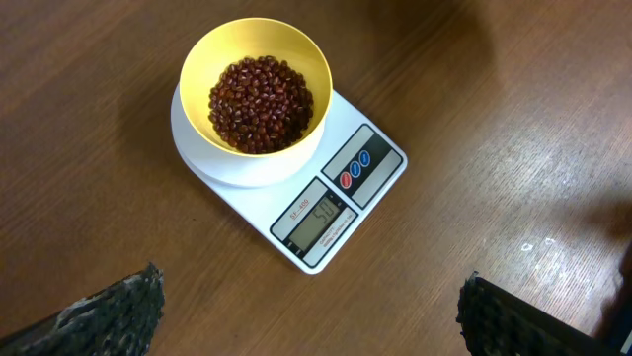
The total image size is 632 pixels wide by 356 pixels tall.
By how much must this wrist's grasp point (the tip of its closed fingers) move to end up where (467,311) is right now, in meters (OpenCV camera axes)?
(0.047, 0.007, 0.002)

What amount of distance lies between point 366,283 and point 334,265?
3.6 centimetres

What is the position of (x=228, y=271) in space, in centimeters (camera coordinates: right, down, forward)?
(-8.4, 8.8, 30.5)

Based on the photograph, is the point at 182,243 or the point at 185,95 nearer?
the point at 185,95

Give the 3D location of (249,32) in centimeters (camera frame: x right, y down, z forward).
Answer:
(-5.8, -12.6, 27.4)

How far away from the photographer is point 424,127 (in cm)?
35.0

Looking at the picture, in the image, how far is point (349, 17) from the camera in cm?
37.1

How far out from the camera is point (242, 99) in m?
0.29

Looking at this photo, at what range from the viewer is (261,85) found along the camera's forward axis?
0.29m

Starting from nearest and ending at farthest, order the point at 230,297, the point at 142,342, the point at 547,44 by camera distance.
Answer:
the point at 142,342, the point at 230,297, the point at 547,44

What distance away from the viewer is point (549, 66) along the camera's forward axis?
1.237ft

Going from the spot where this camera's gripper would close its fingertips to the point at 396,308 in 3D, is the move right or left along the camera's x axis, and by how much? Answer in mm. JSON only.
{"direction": "right", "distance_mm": 78}

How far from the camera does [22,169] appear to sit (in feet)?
1.02

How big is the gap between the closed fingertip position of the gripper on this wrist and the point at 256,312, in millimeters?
231

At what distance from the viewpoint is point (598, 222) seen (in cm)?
34.4

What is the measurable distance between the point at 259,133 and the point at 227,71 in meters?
0.07

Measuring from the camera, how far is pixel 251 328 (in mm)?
297

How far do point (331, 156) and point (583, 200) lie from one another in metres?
0.28

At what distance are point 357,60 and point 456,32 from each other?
128 millimetres

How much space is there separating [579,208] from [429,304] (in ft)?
0.66

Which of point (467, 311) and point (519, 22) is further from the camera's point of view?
point (519, 22)

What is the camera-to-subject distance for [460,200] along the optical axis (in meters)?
0.34

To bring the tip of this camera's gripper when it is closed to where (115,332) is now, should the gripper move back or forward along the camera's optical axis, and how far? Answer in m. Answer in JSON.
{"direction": "back", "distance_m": 0.021}

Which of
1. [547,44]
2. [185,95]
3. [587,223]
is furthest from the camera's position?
[547,44]

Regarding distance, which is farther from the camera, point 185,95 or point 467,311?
point 185,95

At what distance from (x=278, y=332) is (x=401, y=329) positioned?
0.12 m

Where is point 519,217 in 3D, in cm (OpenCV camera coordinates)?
(21.6, 4.1, 33.8)
